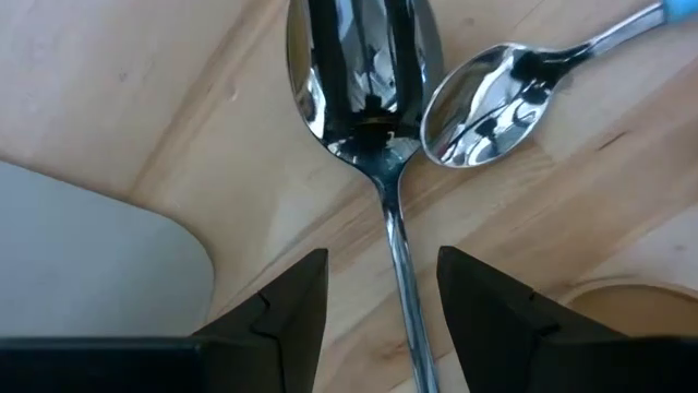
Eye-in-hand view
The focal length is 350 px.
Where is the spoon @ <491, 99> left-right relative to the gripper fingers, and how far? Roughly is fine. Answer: 3cm right.
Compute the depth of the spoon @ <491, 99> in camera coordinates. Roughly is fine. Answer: Roughly 10cm.
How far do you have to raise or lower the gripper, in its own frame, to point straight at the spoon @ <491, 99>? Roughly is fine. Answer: Go 5cm up.
